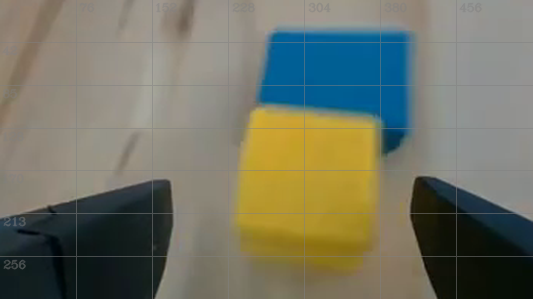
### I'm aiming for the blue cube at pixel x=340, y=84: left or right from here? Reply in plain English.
To line up with the blue cube at pixel x=340, y=84, the gripper must shift right.

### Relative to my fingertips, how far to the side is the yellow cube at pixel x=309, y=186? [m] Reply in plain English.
The off-center distance of the yellow cube at pixel x=309, y=186 from the gripper centerline is 0.004 m right.

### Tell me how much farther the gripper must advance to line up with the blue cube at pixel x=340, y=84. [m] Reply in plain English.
In the gripper's forward direction, the gap from the tips to the blue cube at pixel x=340, y=84 measures 0.026 m.

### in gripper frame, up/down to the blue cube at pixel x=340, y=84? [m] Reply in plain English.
In the wrist view, the vertical jog that puts the tool tip in line with the blue cube at pixel x=340, y=84 is 0.019 m up.

